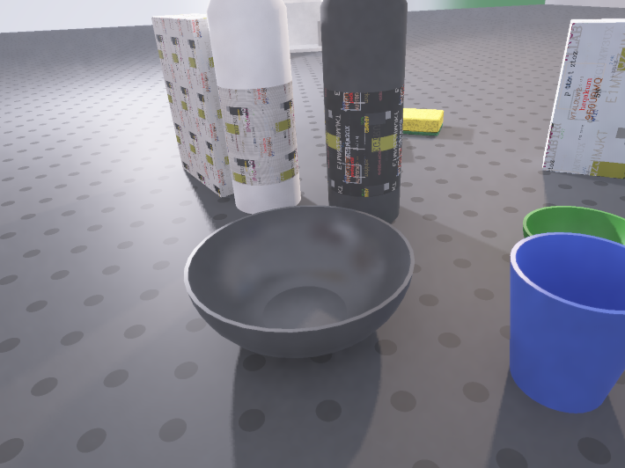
measured depth of the cup at x=573, y=336	24.4 centimeters
measured depth of pixel x=267, y=295	40.2 centimeters
measured depth of the bowl at x=299, y=279	41.9 centimeters
